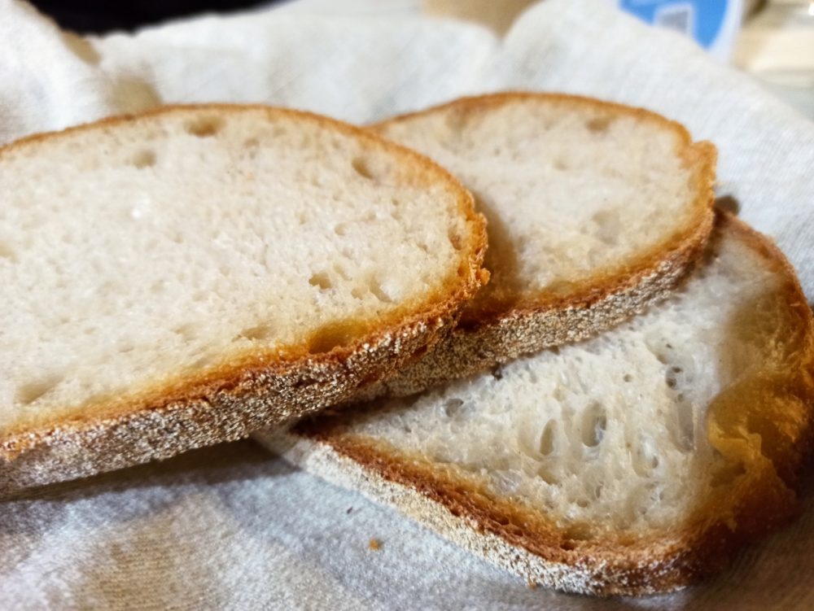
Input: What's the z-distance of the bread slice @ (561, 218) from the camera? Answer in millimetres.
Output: 227
